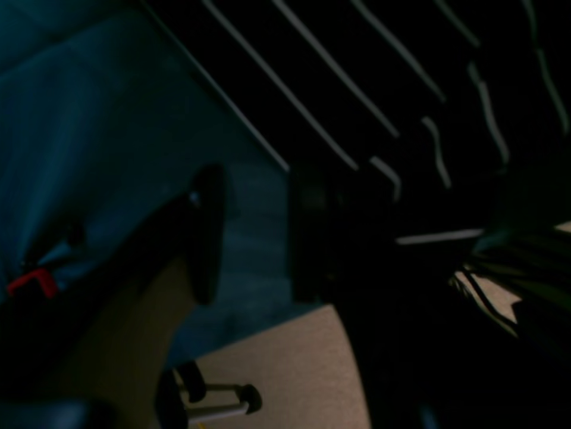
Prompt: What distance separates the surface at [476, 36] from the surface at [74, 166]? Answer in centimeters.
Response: Approximately 23.4 centimetres

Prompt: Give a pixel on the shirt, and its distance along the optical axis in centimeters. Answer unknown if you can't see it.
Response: [385, 90], 17.0 centimetres

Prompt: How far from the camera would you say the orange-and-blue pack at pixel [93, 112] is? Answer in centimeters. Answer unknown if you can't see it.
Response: unknown

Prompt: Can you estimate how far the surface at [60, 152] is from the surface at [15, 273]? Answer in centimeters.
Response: Approximately 8.7 centimetres

